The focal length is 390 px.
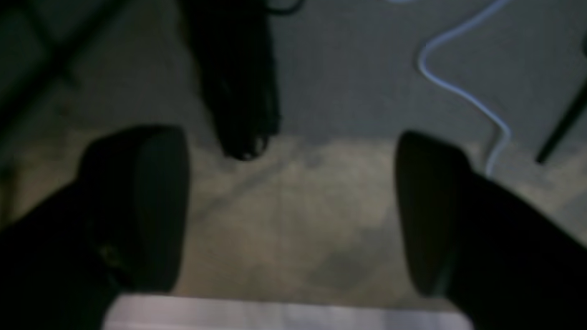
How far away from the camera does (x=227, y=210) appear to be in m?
0.857

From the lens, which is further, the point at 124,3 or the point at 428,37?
the point at 428,37

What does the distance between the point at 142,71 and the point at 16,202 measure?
0.481 meters

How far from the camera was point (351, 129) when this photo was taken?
2.319 ft

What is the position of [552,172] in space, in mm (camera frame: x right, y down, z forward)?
(511, 15, 776)

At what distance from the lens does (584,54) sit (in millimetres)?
609

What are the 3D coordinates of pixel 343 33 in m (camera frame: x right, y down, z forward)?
(0.074, -0.193, 0.592)

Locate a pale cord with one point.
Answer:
(466,26)

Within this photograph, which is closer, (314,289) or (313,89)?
(313,89)

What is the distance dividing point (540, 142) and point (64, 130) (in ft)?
2.860

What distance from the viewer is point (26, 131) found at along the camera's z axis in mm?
155

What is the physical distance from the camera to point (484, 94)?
2.159ft

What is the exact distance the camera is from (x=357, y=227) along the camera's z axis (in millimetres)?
893

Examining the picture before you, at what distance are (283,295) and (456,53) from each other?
0.778 metres

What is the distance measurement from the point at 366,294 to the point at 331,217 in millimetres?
358

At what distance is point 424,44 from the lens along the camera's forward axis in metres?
0.601

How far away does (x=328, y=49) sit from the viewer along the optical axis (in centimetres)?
60.7

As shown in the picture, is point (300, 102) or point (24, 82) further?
point (300, 102)
